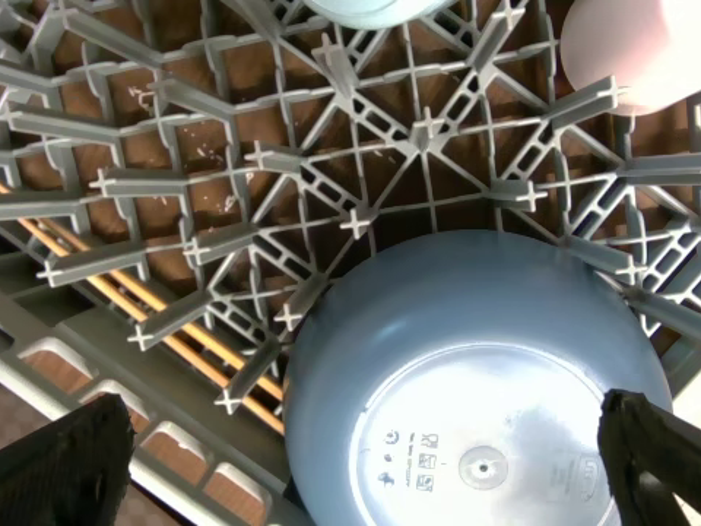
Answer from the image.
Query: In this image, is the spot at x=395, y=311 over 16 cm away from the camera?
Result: Yes
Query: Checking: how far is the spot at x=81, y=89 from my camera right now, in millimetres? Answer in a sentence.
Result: The estimated depth of the spot at x=81, y=89 from the camera is 297 mm.
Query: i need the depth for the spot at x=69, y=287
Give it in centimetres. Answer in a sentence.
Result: The camera sees the spot at x=69, y=287 at a depth of 31.0 cm.
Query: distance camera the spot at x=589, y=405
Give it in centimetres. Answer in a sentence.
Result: In camera coordinates, the spot at x=589, y=405 has a depth of 19.6 cm.
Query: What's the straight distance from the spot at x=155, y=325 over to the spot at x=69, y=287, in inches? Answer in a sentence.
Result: The spot at x=155, y=325 and the spot at x=69, y=287 sit about 4.0 in from each other.
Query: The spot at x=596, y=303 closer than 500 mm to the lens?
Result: Yes
